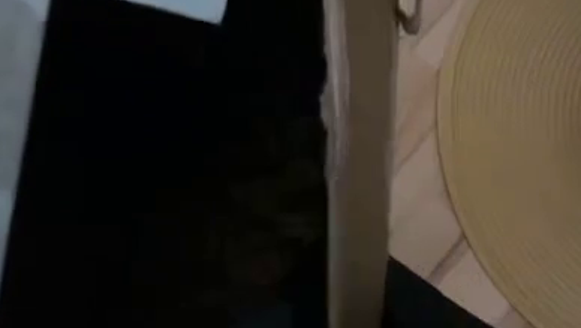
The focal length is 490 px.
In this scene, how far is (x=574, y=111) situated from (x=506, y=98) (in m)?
0.046

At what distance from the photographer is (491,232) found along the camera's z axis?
31.9 cm

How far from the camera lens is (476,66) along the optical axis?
33.5 cm

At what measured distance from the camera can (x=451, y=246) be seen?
1.050ft

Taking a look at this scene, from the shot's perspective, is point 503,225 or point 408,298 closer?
point 408,298

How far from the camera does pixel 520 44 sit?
0.335 m

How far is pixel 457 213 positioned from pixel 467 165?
0.033 m

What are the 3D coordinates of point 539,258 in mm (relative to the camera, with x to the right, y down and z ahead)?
(165, 63, 314)

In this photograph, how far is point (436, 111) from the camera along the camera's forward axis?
333mm

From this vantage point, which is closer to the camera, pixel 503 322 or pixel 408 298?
pixel 408 298

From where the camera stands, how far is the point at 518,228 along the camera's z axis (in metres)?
0.318

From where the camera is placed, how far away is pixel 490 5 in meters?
0.341

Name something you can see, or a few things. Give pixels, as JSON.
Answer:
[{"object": "box", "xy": [361, 201]}]

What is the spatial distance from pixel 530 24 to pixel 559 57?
3.0cm

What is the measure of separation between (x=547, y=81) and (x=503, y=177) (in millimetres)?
74

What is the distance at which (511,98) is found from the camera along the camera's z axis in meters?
0.330

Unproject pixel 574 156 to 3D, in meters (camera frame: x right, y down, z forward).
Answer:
(0.192, -0.005, 0.321)
